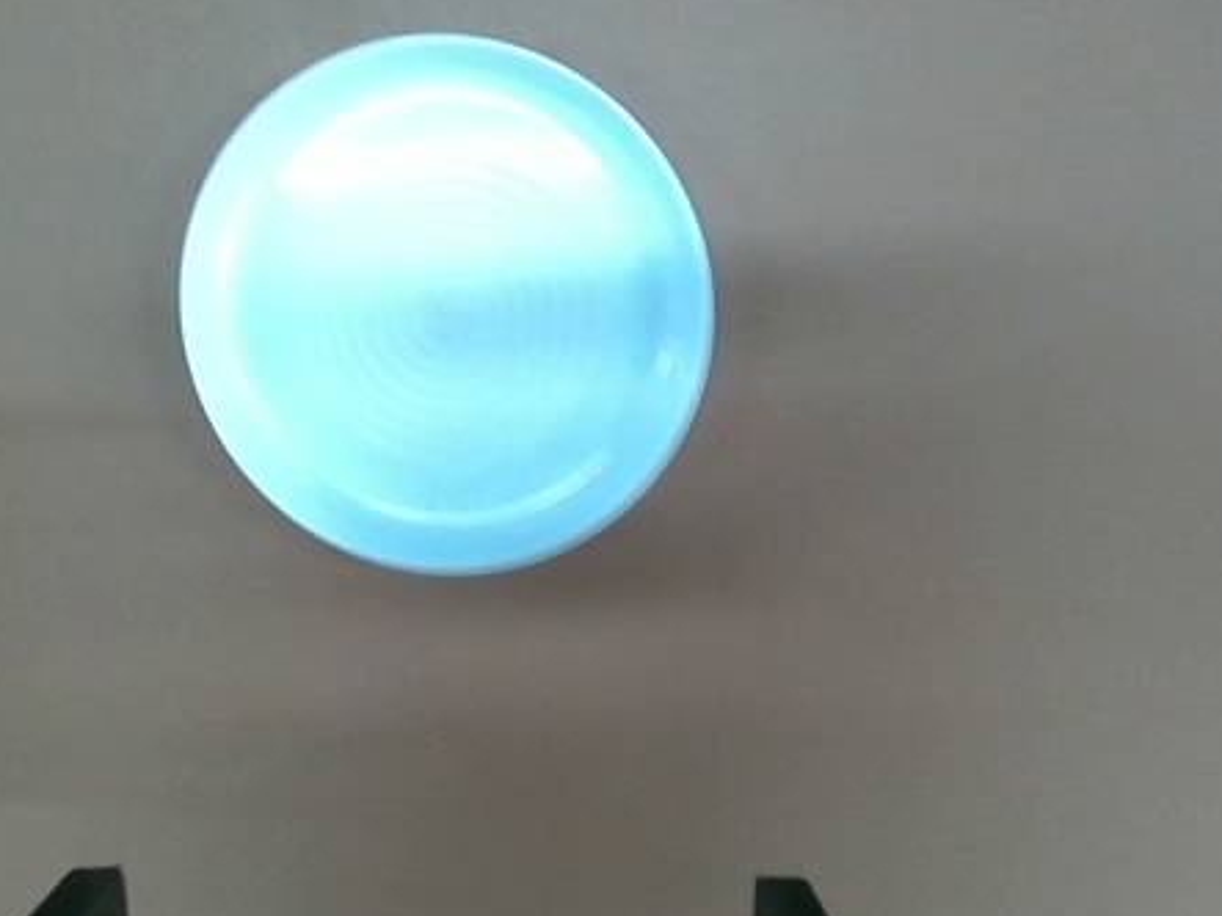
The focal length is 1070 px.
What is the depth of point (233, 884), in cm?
46.4
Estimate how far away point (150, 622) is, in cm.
43.0
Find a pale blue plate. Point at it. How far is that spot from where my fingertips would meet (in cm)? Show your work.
Where the fingertips would meet: pixel (450, 903), depth ≈ 16.4 cm
Pale blue plate: pixel (448, 304), depth ≈ 38.6 cm
Forward = object depth - fingertip depth = 38.6 - 16.4 = 22.2 cm
Right of the fingertips ≈ -1.5 cm
Down from the fingertips ≈ -13.5 cm
Distance = sqrt(forward^2 + right^2 + down^2) = sqrt(22.2^2 + (-1.5)^2 + (-13.5)^2) = 26.0 cm
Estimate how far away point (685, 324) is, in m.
0.379
